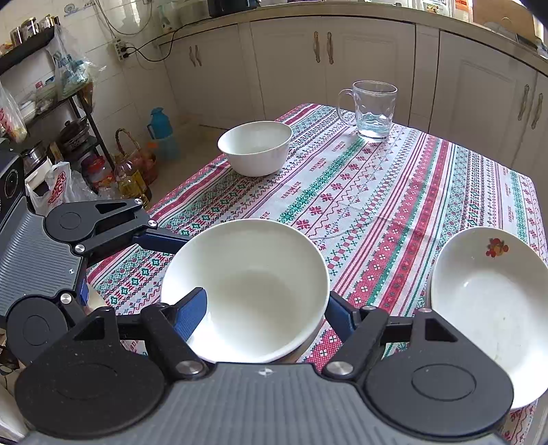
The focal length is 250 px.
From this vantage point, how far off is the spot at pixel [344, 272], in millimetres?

roughly 243 millimetres

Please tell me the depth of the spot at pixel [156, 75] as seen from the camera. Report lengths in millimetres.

roughly 1400 millimetres

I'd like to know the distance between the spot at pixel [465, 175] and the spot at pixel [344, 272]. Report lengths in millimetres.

roughly 295 millimetres

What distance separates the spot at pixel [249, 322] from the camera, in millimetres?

roughly 166 millimetres

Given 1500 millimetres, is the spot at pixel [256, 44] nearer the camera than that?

yes

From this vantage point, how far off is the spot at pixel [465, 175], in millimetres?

roughly 316 millimetres

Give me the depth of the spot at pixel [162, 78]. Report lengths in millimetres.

roughly 1450 millimetres

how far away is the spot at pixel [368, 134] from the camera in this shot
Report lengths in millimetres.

roughly 400 millimetres

